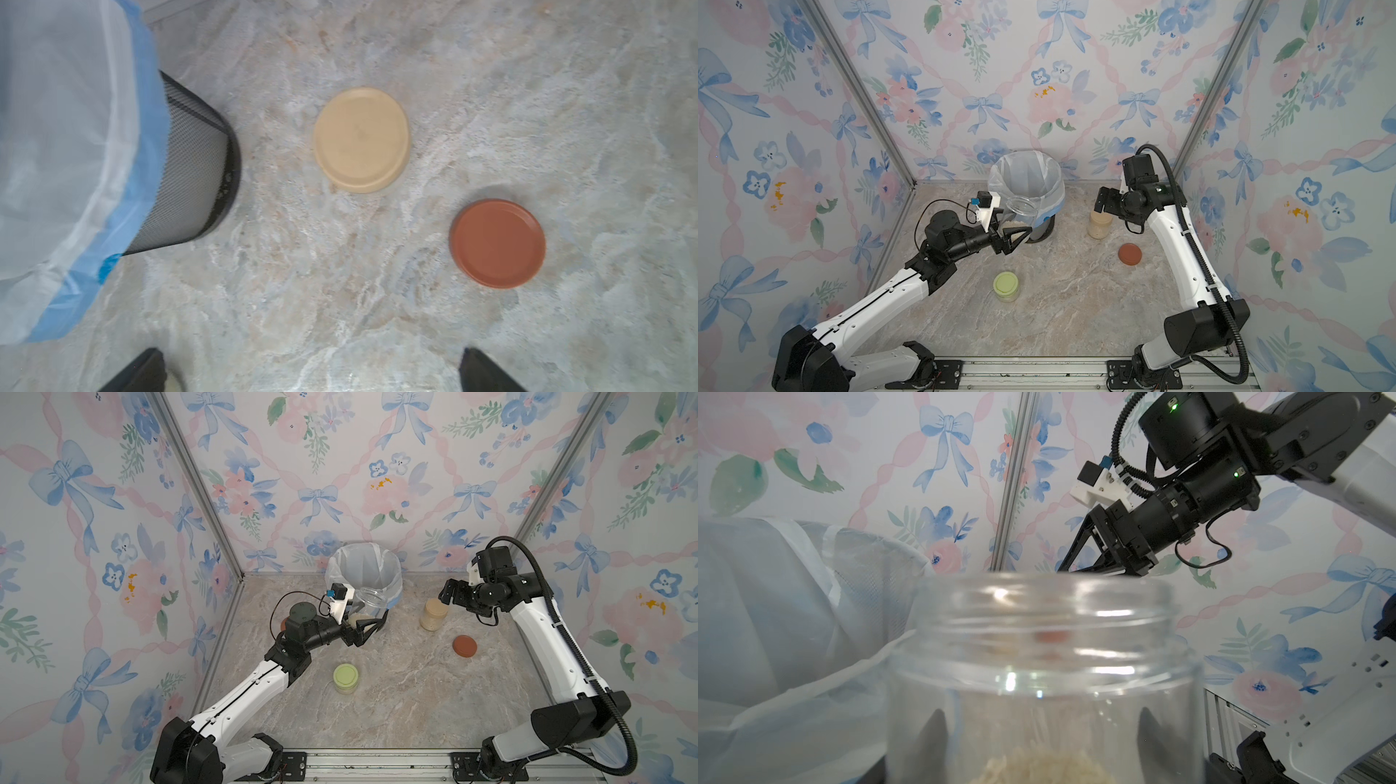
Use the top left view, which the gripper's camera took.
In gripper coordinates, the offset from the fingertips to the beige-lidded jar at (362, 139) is 4 cm to the right, 1 cm up and 19 cm forward.
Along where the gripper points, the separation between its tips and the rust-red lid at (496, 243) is 19 cm.
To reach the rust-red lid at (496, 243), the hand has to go right.
